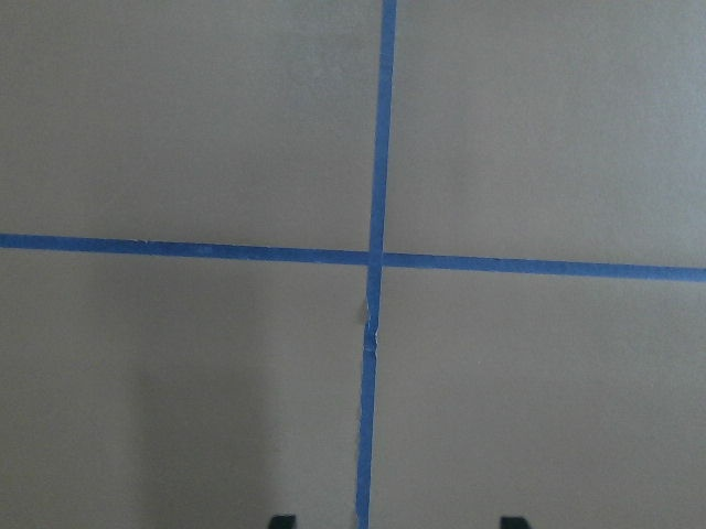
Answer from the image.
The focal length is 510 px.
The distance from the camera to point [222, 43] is 36.4 cm.
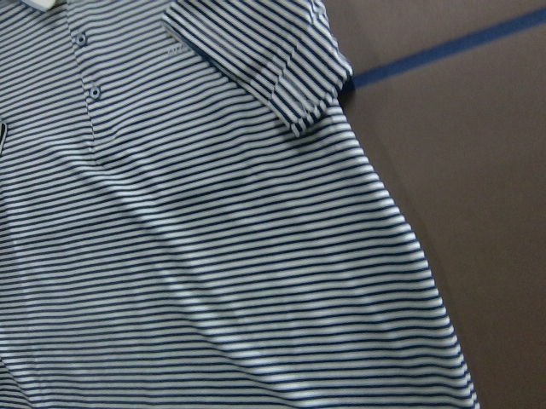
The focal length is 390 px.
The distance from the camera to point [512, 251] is 24.2 cm.
